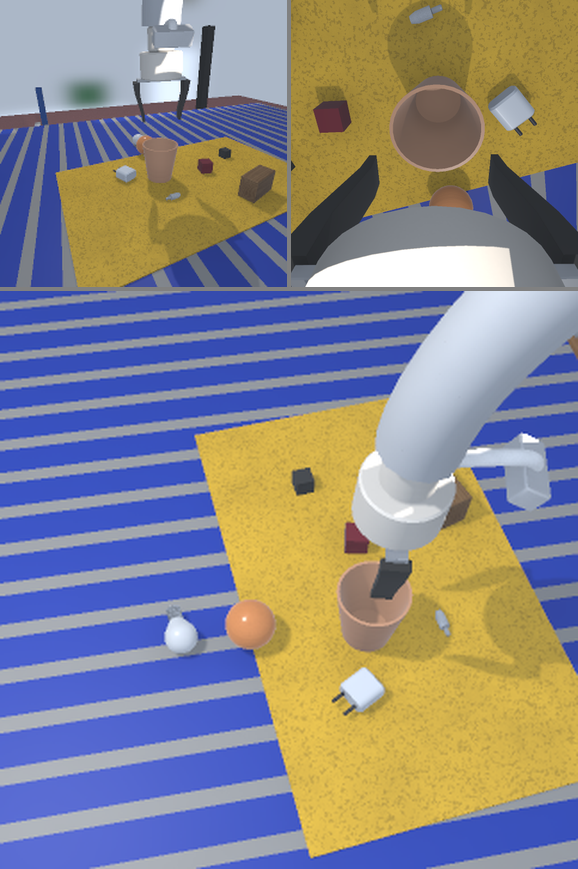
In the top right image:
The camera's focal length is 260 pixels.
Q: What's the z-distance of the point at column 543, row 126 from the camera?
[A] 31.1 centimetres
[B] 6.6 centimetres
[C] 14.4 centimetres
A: A
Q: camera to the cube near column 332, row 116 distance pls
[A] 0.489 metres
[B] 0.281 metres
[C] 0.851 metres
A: B
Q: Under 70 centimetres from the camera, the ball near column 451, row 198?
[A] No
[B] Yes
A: B
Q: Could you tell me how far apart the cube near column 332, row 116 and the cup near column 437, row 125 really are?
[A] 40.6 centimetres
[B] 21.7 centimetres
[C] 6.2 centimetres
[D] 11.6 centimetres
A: D
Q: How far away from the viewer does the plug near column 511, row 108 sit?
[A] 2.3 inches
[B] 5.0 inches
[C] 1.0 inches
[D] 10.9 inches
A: D
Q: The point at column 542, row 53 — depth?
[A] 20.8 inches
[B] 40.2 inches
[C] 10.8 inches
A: C
